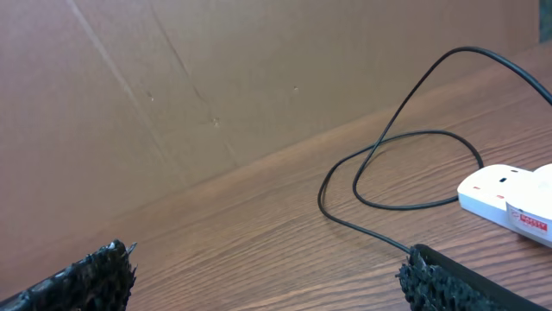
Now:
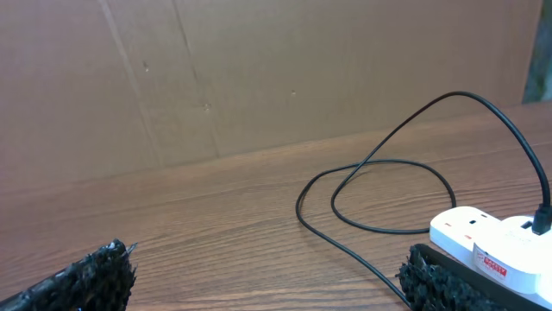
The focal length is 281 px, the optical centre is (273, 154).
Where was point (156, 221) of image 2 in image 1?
[189, 241]
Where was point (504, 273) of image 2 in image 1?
[544, 228]
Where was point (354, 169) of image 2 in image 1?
[370, 151]
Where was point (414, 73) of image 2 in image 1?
[414, 40]
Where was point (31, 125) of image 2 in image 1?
[61, 174]
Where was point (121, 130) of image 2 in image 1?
[141, 161]
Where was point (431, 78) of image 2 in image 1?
[433, 40]
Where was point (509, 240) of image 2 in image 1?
[543, 192]
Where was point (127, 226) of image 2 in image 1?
[163, 251]
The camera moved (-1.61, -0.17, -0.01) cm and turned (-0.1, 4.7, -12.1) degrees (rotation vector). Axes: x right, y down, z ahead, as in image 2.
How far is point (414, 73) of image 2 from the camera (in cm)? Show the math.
Same point in image 1: (414, 40)
Lens distortion: small
Without the rotation = (414, 40) rotated by (0.1, -4.7, 12.1) degrees = (406, 72)
Disparity in x = 406 - 414 = -8 px, too small to triangulate
Depth by eye ≈ 57.4 cm
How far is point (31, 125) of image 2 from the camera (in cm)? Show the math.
Same point in image 1: (61, 174)
Lens distortion: small
Without the rotation = (61, 174) rotated by (0.1, -4.7, 12.1) degrees = (23, 124)
Disparity in x = 23 - 31 = -8 px, too small to triangulate
Depth by eye ≈ 64.4 cm
